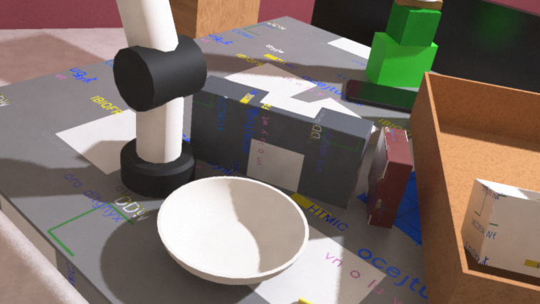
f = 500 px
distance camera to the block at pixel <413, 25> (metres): 0.784
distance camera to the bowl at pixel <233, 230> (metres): 0.484
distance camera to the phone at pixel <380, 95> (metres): 0.787
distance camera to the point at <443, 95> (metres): 0.721
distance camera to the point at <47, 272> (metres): 1.371
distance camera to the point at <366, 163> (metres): 0.629
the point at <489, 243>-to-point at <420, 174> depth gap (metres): 0.144
